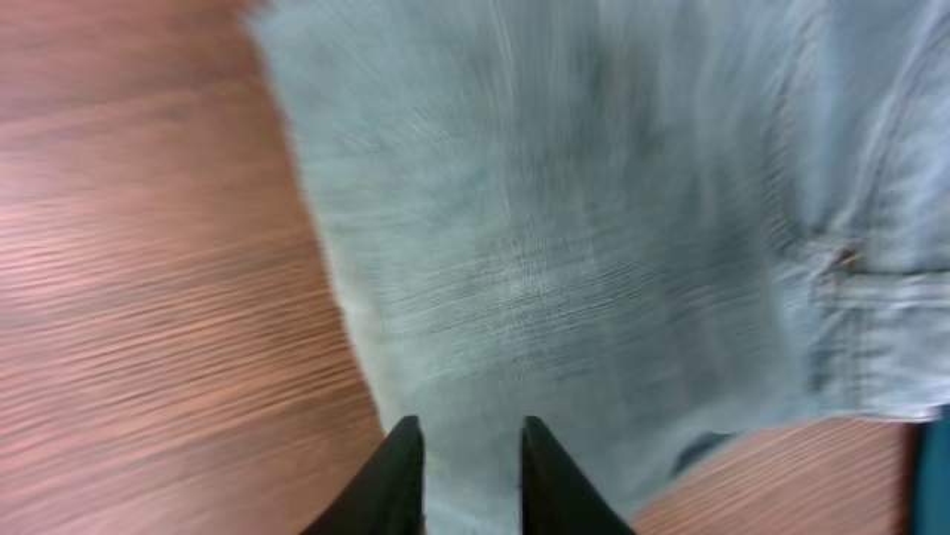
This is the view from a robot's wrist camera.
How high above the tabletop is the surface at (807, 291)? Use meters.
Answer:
0.019
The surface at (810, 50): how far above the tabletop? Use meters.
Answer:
0.019
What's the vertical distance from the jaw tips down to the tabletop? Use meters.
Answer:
0.096
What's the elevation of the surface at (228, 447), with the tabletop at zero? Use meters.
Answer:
0.000
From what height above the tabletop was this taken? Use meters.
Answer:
0.176
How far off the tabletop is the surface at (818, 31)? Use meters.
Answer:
0.021
